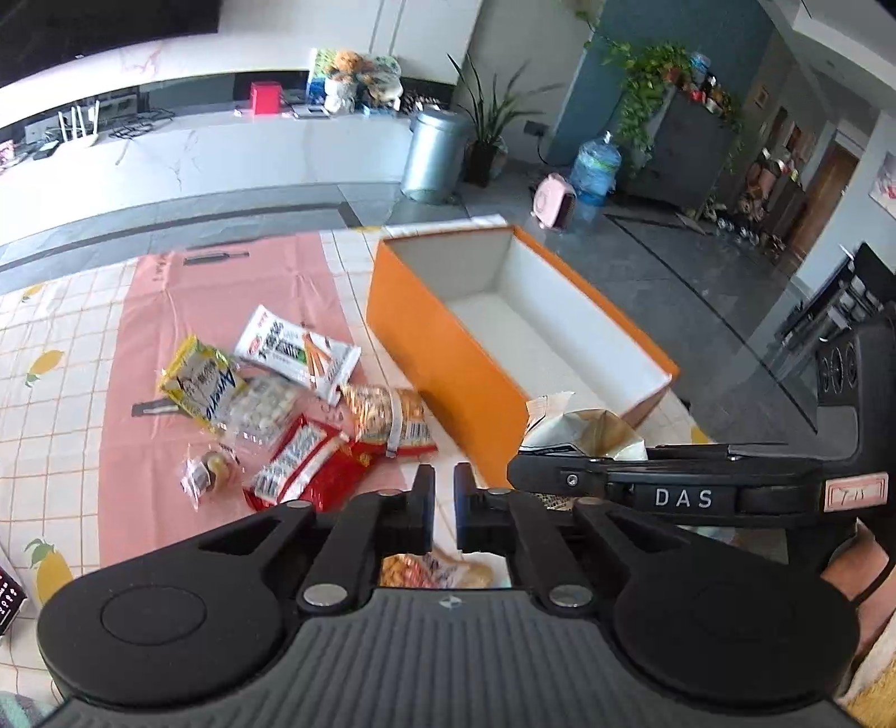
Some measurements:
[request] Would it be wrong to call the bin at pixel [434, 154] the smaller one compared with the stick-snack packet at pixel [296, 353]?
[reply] Yes.
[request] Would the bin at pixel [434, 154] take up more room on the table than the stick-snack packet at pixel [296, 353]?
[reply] Yes.
